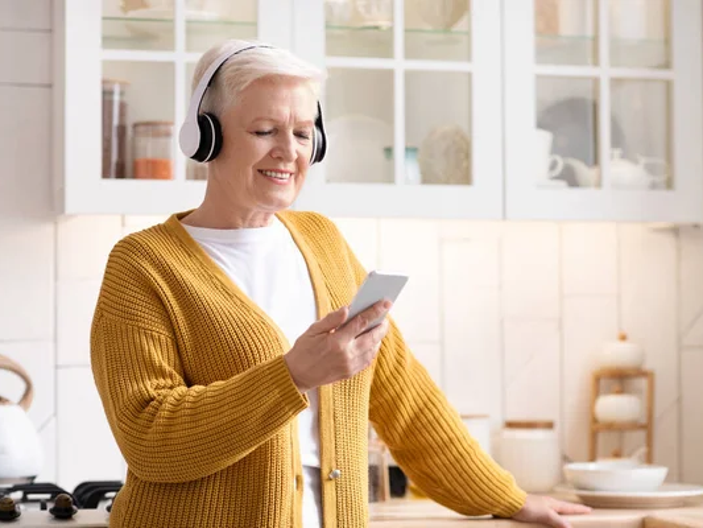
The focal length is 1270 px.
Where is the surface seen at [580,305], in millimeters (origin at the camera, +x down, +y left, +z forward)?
(101, -556, 3059)

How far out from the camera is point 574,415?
3042 millimetres

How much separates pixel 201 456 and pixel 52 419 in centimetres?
130

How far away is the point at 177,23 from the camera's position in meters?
2.63

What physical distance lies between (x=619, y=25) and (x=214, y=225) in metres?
1.37

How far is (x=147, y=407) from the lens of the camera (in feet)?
5.30

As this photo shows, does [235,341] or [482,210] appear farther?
[482,210]

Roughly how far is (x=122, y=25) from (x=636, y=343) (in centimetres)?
141

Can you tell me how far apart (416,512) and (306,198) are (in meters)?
0.68

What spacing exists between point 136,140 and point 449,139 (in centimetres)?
66

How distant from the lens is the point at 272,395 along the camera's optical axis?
1.55m

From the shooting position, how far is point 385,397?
200cm

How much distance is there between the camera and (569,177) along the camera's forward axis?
9.12 ft

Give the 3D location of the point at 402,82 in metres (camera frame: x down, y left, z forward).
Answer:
(-0.39, -0.11, 2.70)

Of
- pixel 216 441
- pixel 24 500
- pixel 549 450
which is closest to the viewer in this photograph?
pixel 216 441

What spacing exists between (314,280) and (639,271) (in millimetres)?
1480

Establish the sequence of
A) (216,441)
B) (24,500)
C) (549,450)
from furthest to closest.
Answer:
(549,450)
(24,500)
(216,441)

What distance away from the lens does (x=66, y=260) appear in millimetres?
2817

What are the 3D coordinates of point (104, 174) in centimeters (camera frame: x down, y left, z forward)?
(-18, 50, 258)

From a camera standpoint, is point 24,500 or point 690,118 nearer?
point 24,500

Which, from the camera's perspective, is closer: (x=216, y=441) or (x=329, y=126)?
(x=216, y=441)

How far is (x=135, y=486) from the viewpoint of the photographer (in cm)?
170

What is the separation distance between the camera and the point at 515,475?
2.81 m
